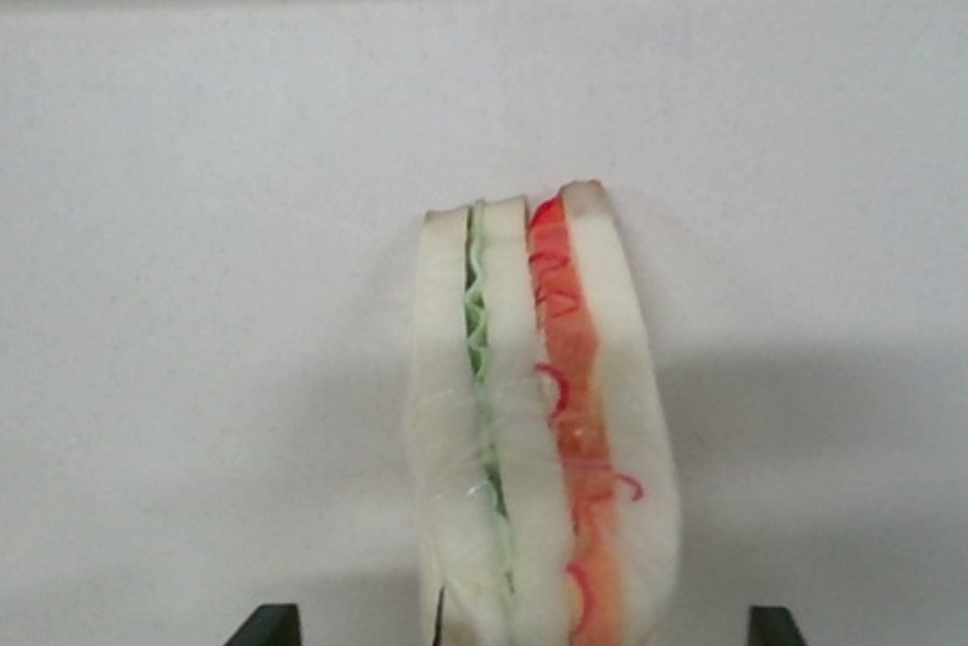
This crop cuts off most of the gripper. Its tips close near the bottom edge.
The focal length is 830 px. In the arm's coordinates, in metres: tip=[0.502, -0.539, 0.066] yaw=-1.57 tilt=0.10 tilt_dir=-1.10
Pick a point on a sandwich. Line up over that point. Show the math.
Sandwich: at (542, 542)
Where the gripper would land: (530, 625)
Gap right in the image ≈ 0.003 m
Gap up in the image ≈ 0.019 m
Image right, in the arm's axes = (cos(yaw), sin(yaw)) = (cos(-1.57), sin(-1.57)) = (0.001, -1.000)
Image up, in the arm's axes = (-sin(yaw), cos(yaw)) = (1.000, 0.001)
Move = gap right × image right + gap up × image up = 0.003 × (0.001, -1.000) + 0.019 × (1.000, 0.001) = (0.019, -0.003) m
Goal = tip + move = (0.502, -0.539) + (0.019, -0.003) = (0.521, -0.542) m
Length of the move = √(0.019² + (-0.003)²) = 0.019 m
Lined up to begin with (within 0.02 m)? 0.019 < 0.02, so yes
